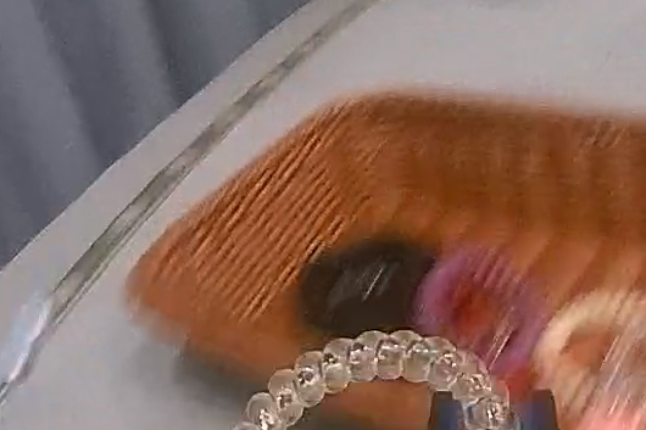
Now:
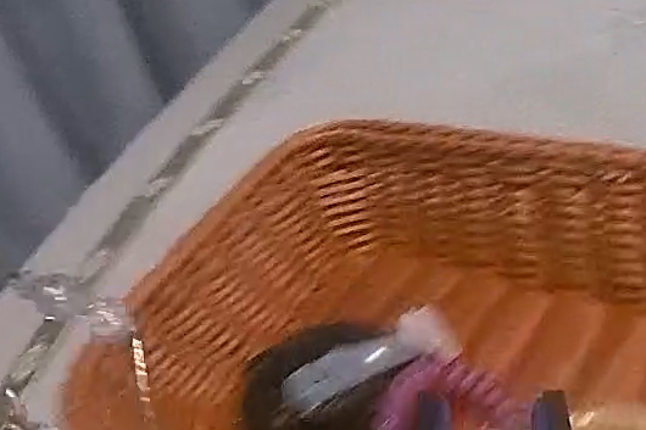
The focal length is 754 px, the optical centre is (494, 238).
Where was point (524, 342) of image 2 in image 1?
[531, 266]
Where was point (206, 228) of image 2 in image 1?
[261, 163]
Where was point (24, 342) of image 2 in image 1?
[54, 281]
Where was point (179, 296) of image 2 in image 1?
[234, 215]
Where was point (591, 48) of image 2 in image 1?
[583, 66]
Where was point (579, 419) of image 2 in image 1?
[581, 307]
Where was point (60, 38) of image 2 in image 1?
[90, 29]
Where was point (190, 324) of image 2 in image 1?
[241, 241]
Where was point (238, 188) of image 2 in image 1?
[288, 136]
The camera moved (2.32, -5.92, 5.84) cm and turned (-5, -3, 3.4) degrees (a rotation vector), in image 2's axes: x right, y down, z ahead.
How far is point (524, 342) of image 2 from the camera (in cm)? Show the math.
Match in image 1: (531, 266)
Lens distortion: small
With the camera's turn undone = (531, 266) rotated by (5, 3, -3.4) degrees = (570, 197)
Shift in y = 197 − 342 = -145 px
Pixels from centre = 197 − 238 = -41 px
Depth = (focal length × move down − pixels from centre × move ahead) ÷ shift = (754 × (-5.92) − (-41) × 5.84) ÷ (-145) = (-4463.68 − (-239.44)) ÷ (-145) = -4224.24 ÷ (-145) = 29.1 cm
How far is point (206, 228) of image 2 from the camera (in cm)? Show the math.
Match in image 1: (261, 163)
Lens distortion: too large to triangulate
Estimated depth ≈ 31.2 cm
